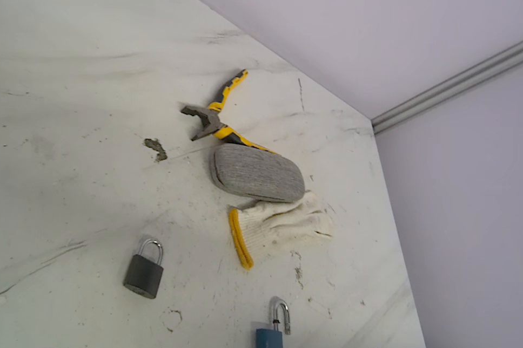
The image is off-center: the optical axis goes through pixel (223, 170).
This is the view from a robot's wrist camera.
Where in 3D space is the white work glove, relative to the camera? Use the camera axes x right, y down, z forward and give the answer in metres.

[0.069, 0.069, 0.470]

